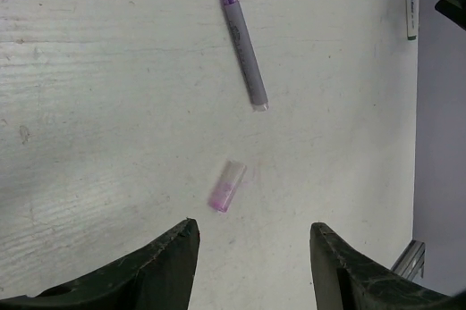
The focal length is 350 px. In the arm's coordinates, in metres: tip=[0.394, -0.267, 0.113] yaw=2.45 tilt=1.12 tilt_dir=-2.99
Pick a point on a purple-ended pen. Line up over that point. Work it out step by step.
Purple-ended pen: pixel (237, 23)
Spot straight below the gripper: (125, 204)
Error right in the image ≈ 0.085 m
Error up in the image ≈ 0.118 m
Image right, in the arm's axes = (cos(yaw), sin(yaw)) = (cos(2.45), sin(2.45)) = (-0.770, 0.638)
Image up, in the arm's axes = (-sin(yaw), cos(yaw)) = (-0.638, -0.770)
Move = error right × image right + error up × image up = 0.085 × (-0.770, 0.638) + 0.118 × (-0.638, -0.770) = (-0.141, -0.037) m
Target = tip + move = (0.394, -0.267) + (-0.141, -0.037) = (0.253, -0.304) m
Length of the move = √((-0.141)² + (-0.037)²) = 0.146 m
Lined up already (within 0.02 m)? 0.146 ≥ 0.02, so no
